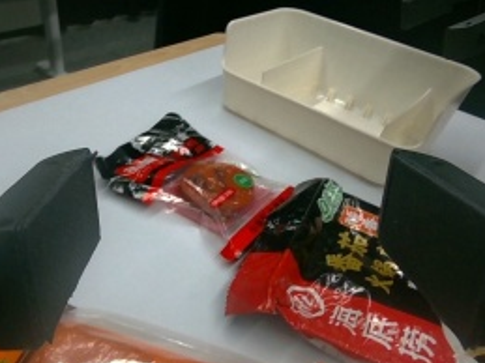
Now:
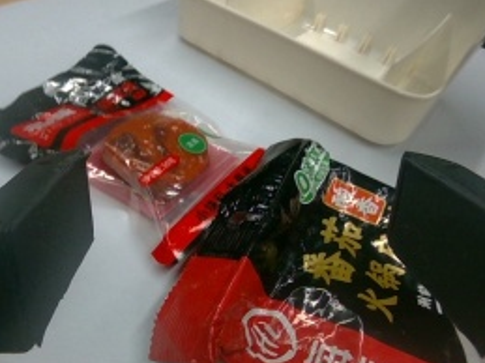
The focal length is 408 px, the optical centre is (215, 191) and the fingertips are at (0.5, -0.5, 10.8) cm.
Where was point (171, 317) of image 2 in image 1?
[238, 288]
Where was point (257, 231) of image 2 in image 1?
[293, 237]
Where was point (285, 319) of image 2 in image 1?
[315, 293]
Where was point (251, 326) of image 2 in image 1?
[293, 296]
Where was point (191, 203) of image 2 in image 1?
[244, 222]
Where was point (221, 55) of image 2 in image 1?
[257, 120]
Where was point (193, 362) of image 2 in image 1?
[259, 308]
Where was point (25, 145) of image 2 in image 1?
[125, 181]
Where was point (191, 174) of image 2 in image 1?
[243, 202]
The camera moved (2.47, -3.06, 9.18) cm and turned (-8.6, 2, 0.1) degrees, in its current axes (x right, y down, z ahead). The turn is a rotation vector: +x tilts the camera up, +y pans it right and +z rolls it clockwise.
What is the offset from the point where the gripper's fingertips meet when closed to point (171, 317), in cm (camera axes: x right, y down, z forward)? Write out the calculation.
Same point in image 1: (238, 288)
Lens distortion: small
Corrected for the turn = (238, 288) rotated by (8.6, -2, -0.1) degrees = (223, 225)
Shift in y = 225 - 317 = -92 px
Pixels from centre = 225 - 191 = 34 px
Depth = (focal length * move down - pixels from centre * move ahead) / shift = (408 * (-3.06) - 34 * 9.18) / (-92) = (-1248.48 - 312.12) / (-92) = -1560.6 / (-92) = 17.0 cm
Right of the camera = (x - centre x) * depth / focal length = (171 - 215) * 17.0 / 408 = -1.8 cm
Down from the camera = (y - centre y) * depth / focal length = (317 - 191) * 17.0 / 408 = 5.2 cm
From the fingertips = (right, down, depth) - fingertips = (-1.8, 5.2, 17.0) - (0.5, -0.5, 10.8) = (-2.3, 5.7, 6.2) cm
Is that point where the fingertips would close? no
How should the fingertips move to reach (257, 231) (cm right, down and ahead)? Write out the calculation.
Same point in image 1: (293, 237)
Lens distortion: small
Corrected for the turn = (293, 237) rotated by (8.6, -2, -0.1) degrees = (278, 175)
Shift in y = 175 - 231 = -56 px
Pixels from centre = 175 - 191 = -16 px
Depth = (focal length * move down - pixels from centre * move ahead) / shift = (408 * (-3.06) - (-16) * 9.18) / (-56) = (-1248.48 - (-146.88)) / (-56) = -1101.6 / (-56) = 19.7 cm
Right of the camera = (x - centre x) * depth / focal length = (257 - 215) * 19.7 / 408 = 2.0 cm
Down from the camera = (y - centre y) * depth / focal length = (231 - 191) * 19.7 / 408 = 1.9 cm
From the fingertips = (right, down, depth) - fingertips = (2.0, 1.9, 19.7) - (0.5, -0.5, 10.8) = (1.5, 2.4, 8.9) cm
Is that point where the fingertips would close? no
